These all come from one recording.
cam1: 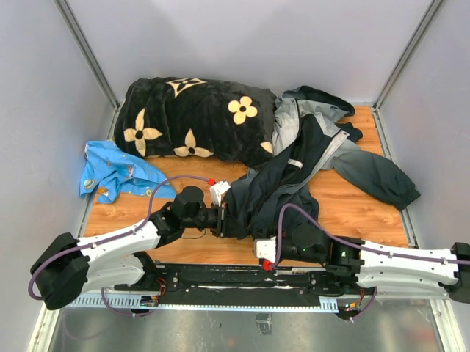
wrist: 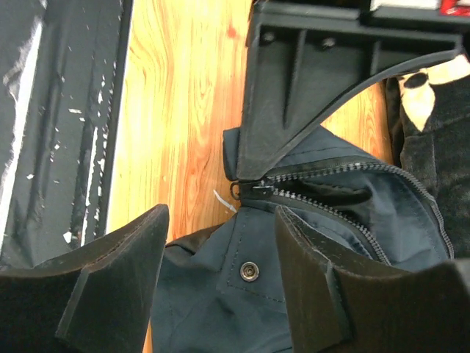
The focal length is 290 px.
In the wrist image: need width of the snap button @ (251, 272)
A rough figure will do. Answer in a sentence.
To grasp the snap button @ (251, 272), the gripper must open about 1 cm.
